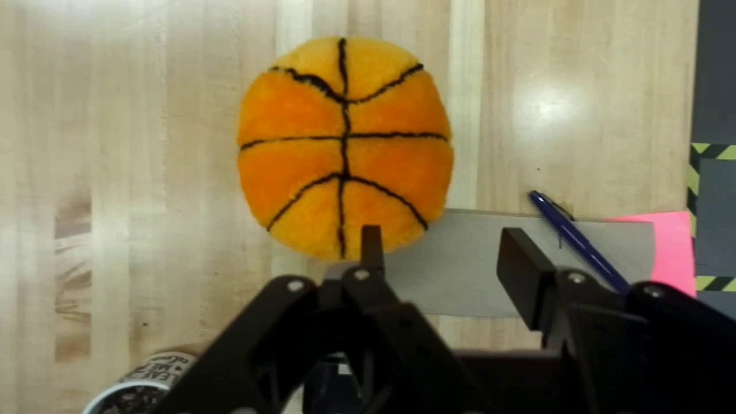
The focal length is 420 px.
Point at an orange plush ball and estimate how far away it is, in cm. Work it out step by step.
Location: (346, 156)
Edges: (342, 38), (348, 259)
Size in pixels = √((348 - 342)² + (259 - 38)²) = 221 px
Real size ≈ 12.5 cm
Distance from the camera = focal length × real size / size in pixels = 420 × 12.5 / 221 = 23.8 cm
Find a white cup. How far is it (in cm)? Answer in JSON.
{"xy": [157, 374], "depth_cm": 27.4}
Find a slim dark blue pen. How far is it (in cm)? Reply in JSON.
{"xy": [555, 217], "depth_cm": 31.8}
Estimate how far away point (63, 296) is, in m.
0.31
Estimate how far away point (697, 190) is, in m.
1.34
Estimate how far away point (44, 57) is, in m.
0.30
